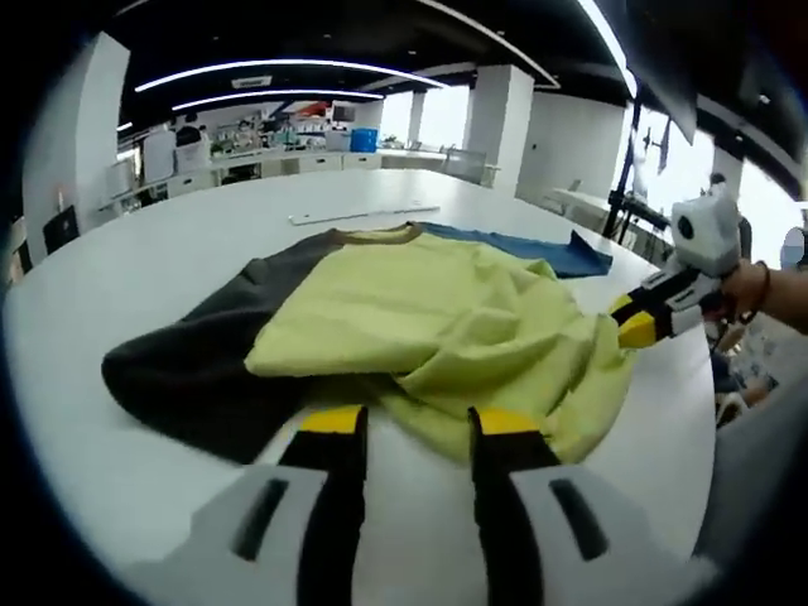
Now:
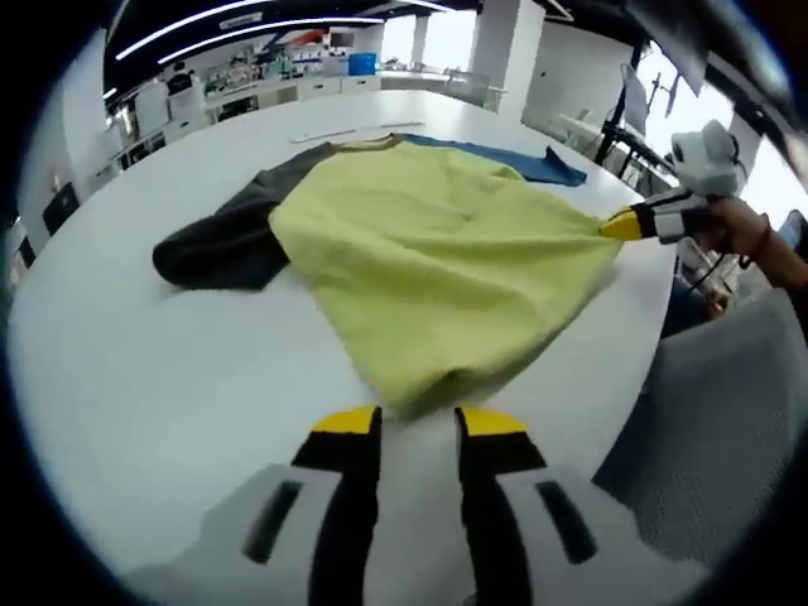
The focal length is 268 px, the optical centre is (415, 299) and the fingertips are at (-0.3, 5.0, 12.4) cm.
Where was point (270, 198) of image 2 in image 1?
[262, 306]
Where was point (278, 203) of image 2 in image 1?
[272, 314]
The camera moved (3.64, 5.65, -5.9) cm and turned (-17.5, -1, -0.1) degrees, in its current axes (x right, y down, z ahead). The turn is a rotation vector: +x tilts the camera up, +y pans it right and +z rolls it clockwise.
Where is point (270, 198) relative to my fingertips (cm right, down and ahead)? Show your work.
Match in image 1: (262, 306)
Lens distortion: too large to triangulate
Depth by eye ≈ 23.7 cm
Right of the camera ≈ -15.1 cm
Down from the camera ≈ -10.5 cm
Offset = (right, down, depth) - fingertips = (-15.1, -10.5, 23.7) - (-0.3, 5.0, 12.4) = (-14.8, -15.5, 11.3) cm
Would the fingertips close on that exact spot? no
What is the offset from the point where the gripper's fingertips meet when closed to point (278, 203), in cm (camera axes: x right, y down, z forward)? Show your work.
Match in image 1: (272, 314)
Lens distortion: too large to triangulate
Depth by eye ≈ 23.2 cm
Right of the camera ≈ -13.8 cm
Down from the camera ≈ -9.6 cm
Offset = (right, down, depth) - fingertips = (-13.8, -9.6, 23.2) - (-0.3, 5.0, 12.4) = (-13.5, -14.6, 10.8) cm
Would the fingertips close on that exact spot? no
